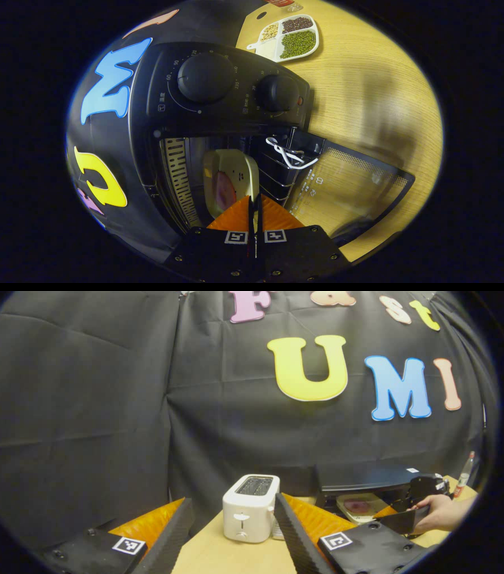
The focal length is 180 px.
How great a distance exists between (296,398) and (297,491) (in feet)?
1.48

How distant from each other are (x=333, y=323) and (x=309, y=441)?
0.66 m

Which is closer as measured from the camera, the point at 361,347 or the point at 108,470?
the point at 108,470

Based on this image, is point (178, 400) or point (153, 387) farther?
point (178, 400)

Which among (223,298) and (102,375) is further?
(223,298)

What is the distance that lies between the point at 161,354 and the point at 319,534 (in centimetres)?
94.7

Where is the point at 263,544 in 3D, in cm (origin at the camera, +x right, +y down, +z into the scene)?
(4.7, 37.2, 43.5)

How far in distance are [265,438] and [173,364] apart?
2.121 feet

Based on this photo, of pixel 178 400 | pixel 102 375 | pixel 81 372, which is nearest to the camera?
pixel 81 372

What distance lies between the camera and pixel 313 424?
705 millimetres

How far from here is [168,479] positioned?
29.76 inches

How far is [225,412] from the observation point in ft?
2.56

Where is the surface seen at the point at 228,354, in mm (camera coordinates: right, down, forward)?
(-105, -433, 792)

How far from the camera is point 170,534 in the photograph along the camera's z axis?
85 millimetres

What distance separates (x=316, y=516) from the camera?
0.354ft

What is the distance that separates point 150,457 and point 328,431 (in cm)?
73.6

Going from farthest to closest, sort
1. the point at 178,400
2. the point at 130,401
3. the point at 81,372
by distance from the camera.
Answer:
the point at 178,400
the point at 130,401
the point at 81,372

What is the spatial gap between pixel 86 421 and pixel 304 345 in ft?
3.03

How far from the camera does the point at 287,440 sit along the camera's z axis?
0.73m

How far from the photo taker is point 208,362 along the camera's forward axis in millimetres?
805

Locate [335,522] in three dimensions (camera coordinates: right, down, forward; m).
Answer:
(0.056, 0.067, 0.094)

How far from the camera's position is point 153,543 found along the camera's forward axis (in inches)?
2.78

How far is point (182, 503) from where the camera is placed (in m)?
0.13
